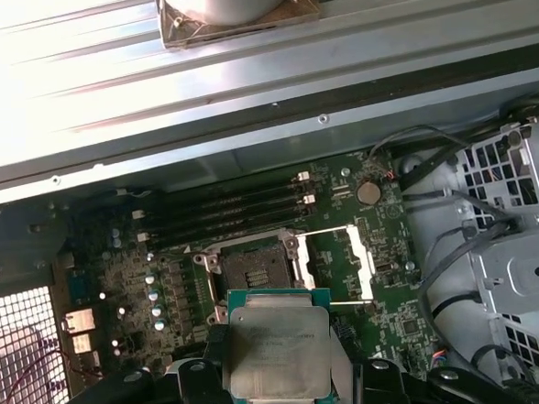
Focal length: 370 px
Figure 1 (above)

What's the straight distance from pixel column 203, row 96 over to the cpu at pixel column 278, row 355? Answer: 27.5 cm
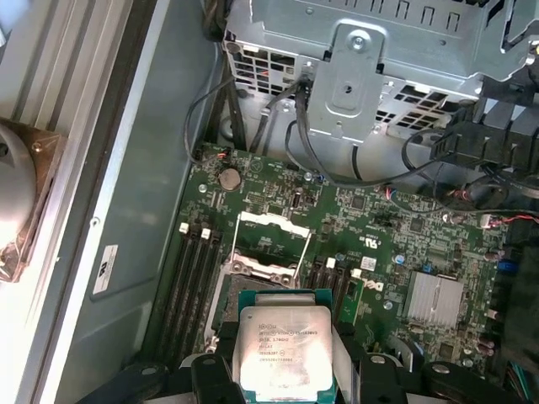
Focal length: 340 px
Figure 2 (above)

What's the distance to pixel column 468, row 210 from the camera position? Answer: 31.1 cm
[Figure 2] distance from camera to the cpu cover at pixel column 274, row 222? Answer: 31.5 cm
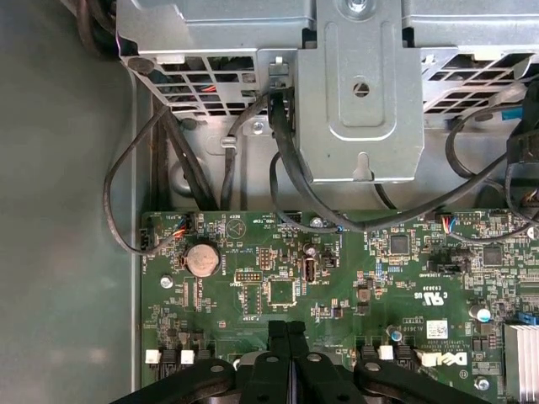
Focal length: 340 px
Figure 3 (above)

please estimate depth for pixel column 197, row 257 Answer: 20.4 cm
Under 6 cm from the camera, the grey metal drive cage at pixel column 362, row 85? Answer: no
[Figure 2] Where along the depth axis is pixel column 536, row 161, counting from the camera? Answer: 24.1 cm
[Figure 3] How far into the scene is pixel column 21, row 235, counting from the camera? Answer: 11.2 cm
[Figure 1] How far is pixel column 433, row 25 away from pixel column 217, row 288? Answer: 33.1 cm
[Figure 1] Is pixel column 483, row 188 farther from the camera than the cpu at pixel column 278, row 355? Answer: yes
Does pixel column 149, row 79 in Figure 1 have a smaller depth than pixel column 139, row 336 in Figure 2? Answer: no
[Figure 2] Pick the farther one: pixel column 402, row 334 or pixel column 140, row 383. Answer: pixel column 402, row 334
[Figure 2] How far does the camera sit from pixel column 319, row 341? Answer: 15.1 cm
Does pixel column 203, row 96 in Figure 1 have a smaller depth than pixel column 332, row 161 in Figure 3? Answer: no
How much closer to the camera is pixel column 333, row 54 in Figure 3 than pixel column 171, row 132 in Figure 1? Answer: 5.0 cm
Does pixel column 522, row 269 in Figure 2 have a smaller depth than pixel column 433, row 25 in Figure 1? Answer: yes
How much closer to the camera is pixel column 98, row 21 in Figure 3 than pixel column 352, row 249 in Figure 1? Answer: 18.7 cm
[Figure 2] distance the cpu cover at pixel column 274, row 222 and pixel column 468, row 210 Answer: 18.3 cm
